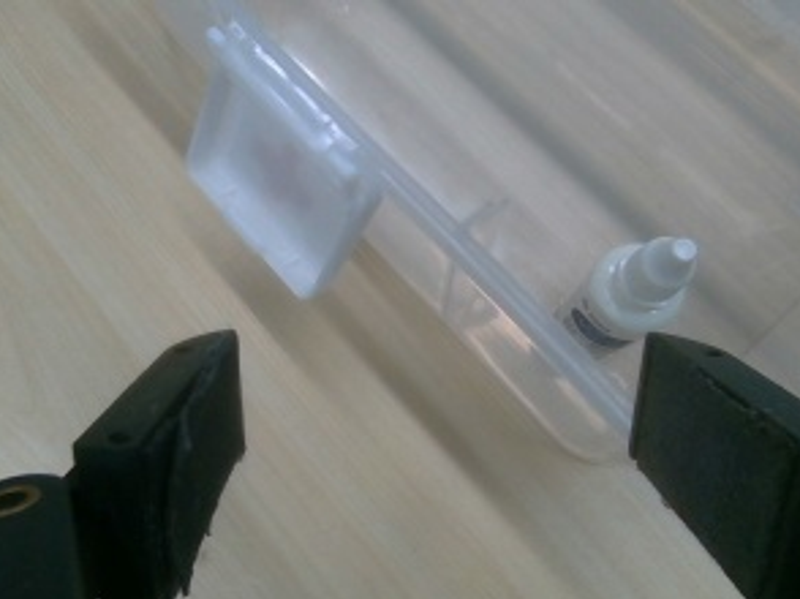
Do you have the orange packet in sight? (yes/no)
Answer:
No.
Across, is the small white bottle bigger than 0.01 m? (yes/no)
Answer:
Yes.
